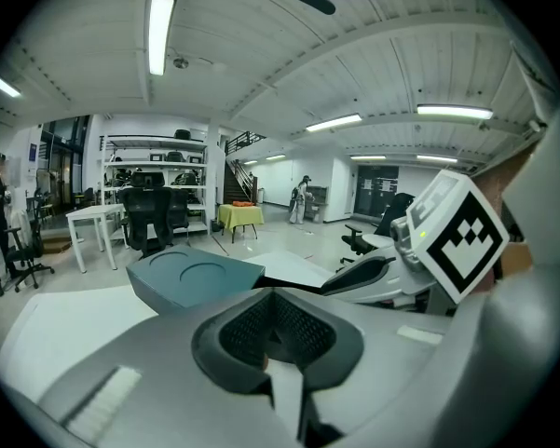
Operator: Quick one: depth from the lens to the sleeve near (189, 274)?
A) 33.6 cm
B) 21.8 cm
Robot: B
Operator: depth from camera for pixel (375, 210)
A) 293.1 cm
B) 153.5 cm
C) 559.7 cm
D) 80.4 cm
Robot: C
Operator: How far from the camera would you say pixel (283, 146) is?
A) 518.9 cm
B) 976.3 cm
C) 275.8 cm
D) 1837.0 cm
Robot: A
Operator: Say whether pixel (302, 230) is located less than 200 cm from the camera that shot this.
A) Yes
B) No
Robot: B
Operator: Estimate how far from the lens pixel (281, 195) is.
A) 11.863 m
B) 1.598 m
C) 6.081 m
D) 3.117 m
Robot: C
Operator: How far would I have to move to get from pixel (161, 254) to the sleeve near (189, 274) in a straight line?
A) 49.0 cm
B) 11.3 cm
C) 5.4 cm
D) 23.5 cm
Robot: B
